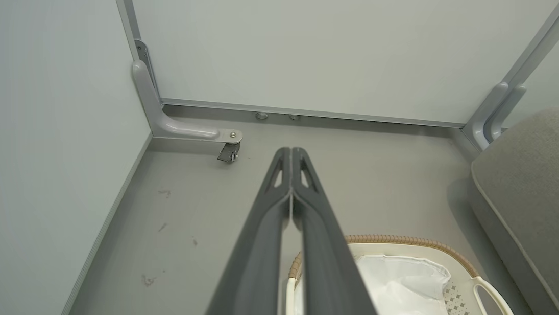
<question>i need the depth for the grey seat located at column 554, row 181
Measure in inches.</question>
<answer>15.5</answer>
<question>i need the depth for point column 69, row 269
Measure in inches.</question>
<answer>13.5</answer>
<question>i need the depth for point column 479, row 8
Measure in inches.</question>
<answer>20.1</answer>
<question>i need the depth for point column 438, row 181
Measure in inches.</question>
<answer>27.3</answer>
